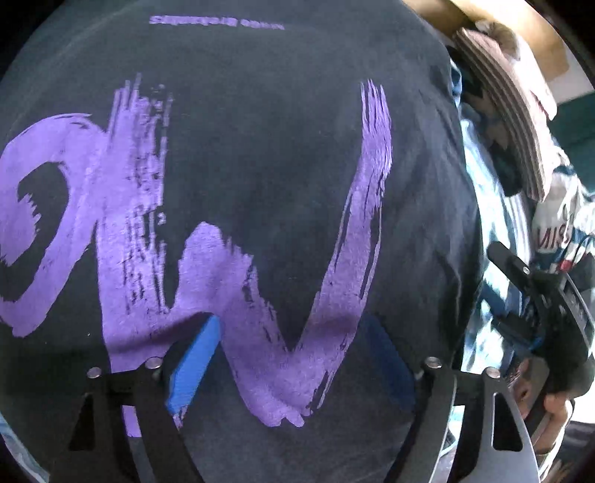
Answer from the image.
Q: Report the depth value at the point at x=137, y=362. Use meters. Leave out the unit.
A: 0.084
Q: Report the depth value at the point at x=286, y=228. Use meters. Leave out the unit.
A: 0.117
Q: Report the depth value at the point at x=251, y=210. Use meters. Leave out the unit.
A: 0.111
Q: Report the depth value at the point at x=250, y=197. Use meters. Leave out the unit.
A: 0.111
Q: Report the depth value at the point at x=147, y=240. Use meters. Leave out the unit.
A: 0.090
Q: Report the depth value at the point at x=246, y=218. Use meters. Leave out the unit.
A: 0.110
